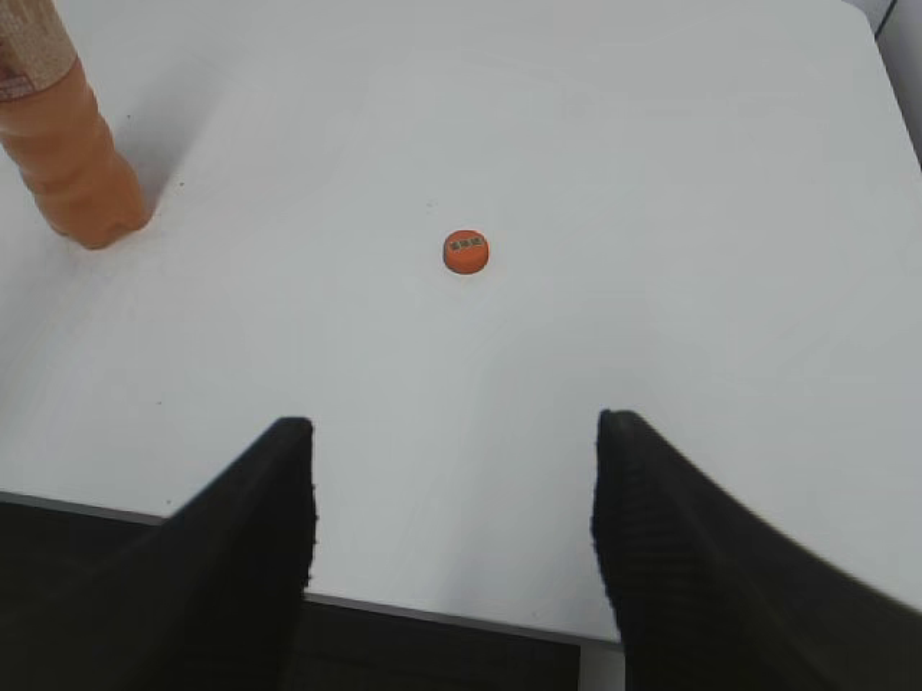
Input: The gripper should point straight at the bottle. How far must it move in each in-plane direction? Answer in centimeters.
Output: Left: 21.4 centimetres, then up: 0.4 centimetres.
Input: In the approach direction, what's the distance between the fingertips and the bottle? Answer in centimeters.
Output: 30.3 centimetres.
Input: Distance the end effector must still advance to draw even with the orange cap? Answer in centimeters.
Output: 31.8 centimetres.
Input: left or right to line up w/ the orange cap?
Output: Right.
